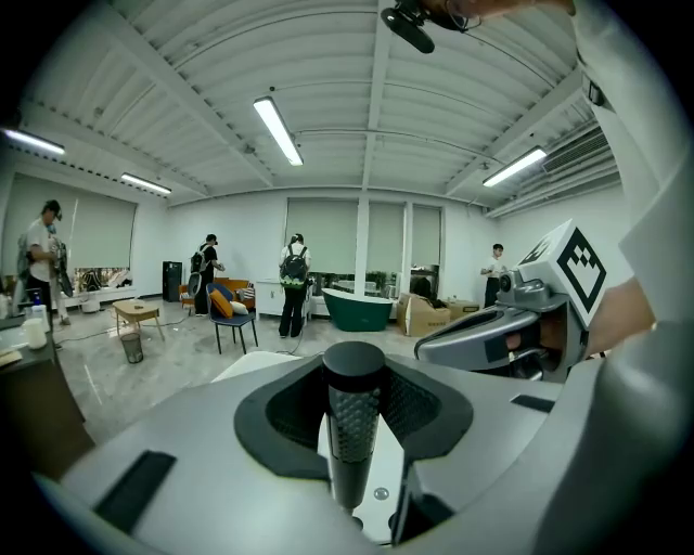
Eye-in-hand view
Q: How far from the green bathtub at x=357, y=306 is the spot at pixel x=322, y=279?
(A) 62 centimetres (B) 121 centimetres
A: (B)
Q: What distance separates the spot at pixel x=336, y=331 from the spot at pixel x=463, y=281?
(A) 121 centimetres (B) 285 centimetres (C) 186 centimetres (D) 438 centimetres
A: (B)
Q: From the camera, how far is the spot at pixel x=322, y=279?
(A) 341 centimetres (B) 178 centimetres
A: (A)
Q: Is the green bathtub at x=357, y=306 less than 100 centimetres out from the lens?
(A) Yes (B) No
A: (B)
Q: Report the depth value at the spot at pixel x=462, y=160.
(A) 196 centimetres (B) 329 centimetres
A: (A)
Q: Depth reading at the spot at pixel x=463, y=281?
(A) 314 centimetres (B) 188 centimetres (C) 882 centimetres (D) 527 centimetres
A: (A)
